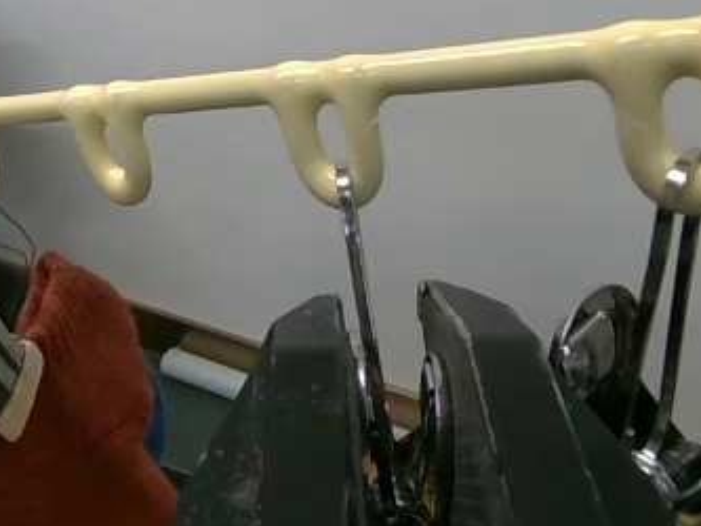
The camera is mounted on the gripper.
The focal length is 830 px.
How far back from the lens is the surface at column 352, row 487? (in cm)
6.6 cm
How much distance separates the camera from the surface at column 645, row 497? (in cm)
6.9 cm
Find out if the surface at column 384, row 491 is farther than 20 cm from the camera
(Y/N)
N
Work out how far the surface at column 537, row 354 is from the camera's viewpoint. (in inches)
3.2 in
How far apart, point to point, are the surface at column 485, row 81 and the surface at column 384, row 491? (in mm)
50 mm
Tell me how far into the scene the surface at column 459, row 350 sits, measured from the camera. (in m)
0.084 m
